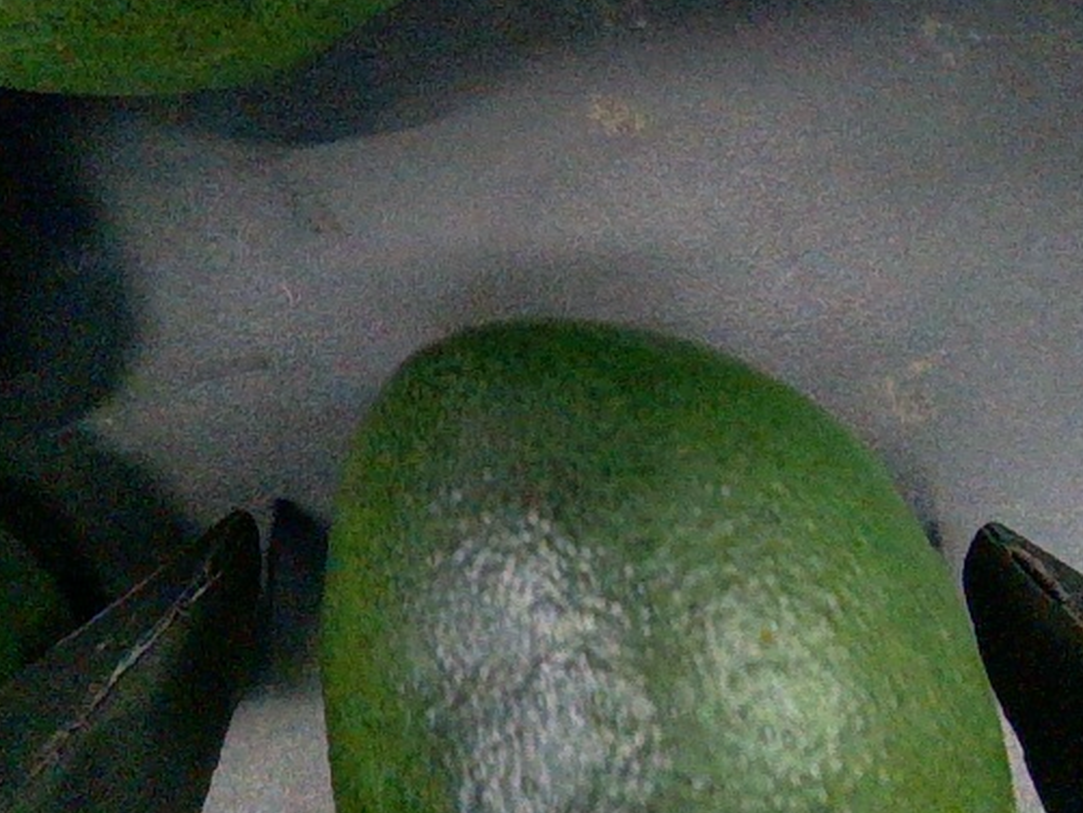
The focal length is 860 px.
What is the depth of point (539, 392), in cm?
6.6
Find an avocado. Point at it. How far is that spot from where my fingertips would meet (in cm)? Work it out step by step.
Where the fingertips would meet: pixel (608, 550), depth: about 10.0 cm
Avocado: pixel (643, 617), depth: about 6.0 cm
Forward = object depth - fingertip depth = 6.0 - 10.0 = -4.0 cm
Right of the fingertips: about -0.1 cm
Down from the fingertips: about -0.4 cm
Total distance = sqrt(forward^2 + right^2 + down^2) = sqrt((-4.0)^2 + (-0.1)^2 + (-0.4)^2) = 4.0 cm
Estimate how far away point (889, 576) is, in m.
0.064
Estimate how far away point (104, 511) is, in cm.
10.6
